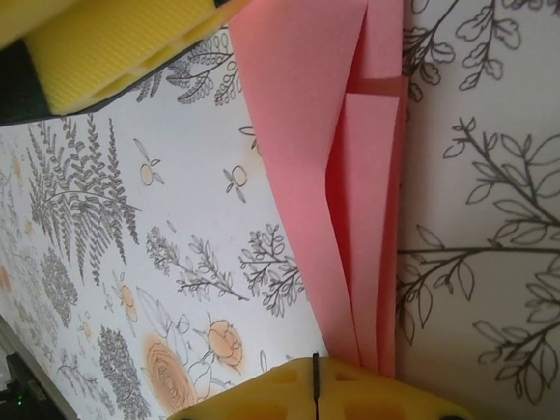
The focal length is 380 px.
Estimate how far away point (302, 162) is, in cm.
8.1
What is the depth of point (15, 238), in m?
0.300
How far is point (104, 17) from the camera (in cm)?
6.8
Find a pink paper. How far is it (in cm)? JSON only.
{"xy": [294, 45], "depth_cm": 7.5}
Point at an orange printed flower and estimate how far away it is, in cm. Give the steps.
Pixel: (224, 340)
Edges: (214, 322), (236, 366)
Size in pixels = √((236 − 214)² + (366 − 322)²) = 49 px
Actual size ≈ 1.6 cm
Depth = focal length × actual size ÷ size in pixels = 380 × 1.6 ÷ 49 = 12.4 cm
